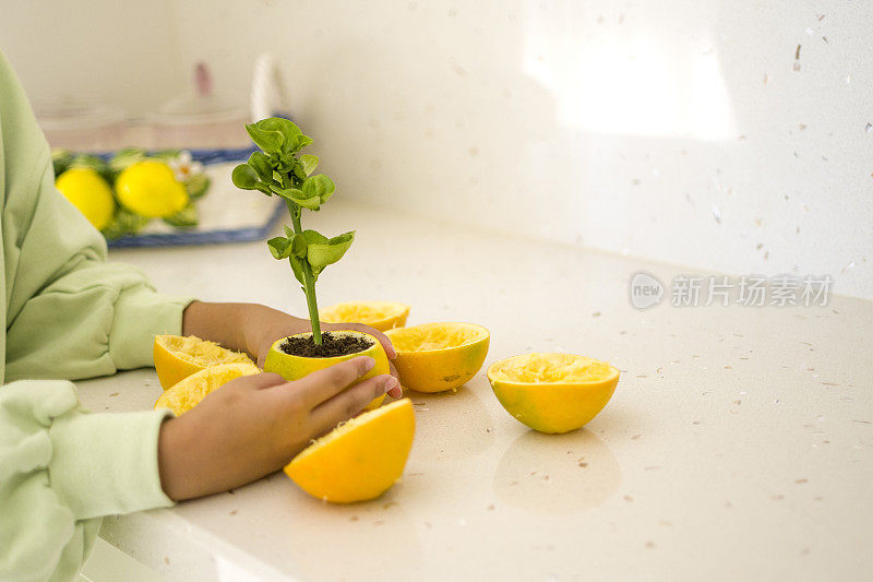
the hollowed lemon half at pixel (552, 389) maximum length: 3 inches.
